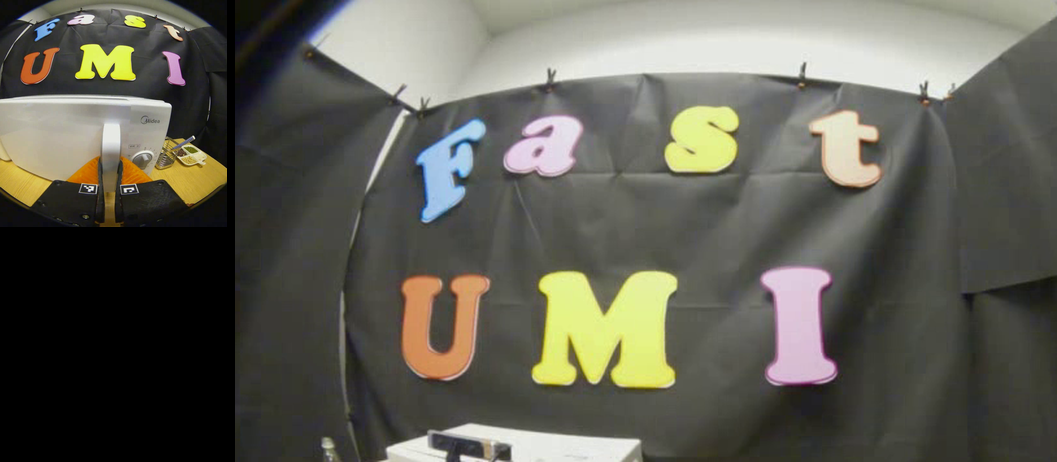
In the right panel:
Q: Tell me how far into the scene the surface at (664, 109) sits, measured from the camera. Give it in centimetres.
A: 121.0 cm
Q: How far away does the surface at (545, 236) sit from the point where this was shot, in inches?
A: 42.7 in
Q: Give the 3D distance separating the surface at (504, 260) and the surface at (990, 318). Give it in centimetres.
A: 118.3 cm
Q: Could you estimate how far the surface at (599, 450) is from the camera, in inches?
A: 27.4 in
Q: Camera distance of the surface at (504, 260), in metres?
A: 1.056 m
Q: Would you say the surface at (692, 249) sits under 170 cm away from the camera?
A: yes
